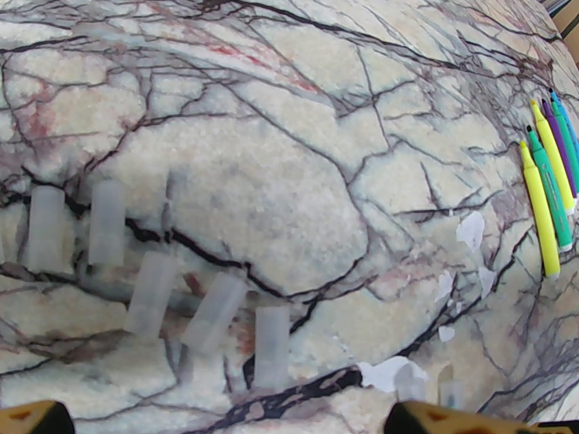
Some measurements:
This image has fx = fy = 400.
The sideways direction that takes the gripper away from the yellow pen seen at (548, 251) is left.
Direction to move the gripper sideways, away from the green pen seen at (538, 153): left.
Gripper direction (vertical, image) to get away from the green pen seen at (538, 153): down.
